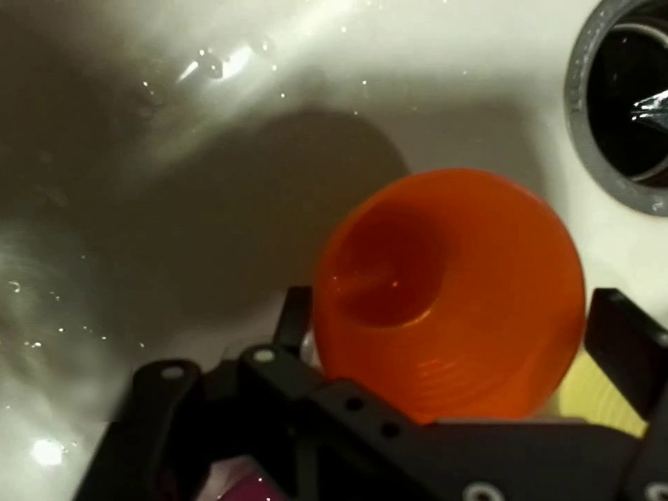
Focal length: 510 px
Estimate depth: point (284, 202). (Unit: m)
0.209

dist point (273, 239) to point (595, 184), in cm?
14.5

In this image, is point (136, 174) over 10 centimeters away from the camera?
Yes

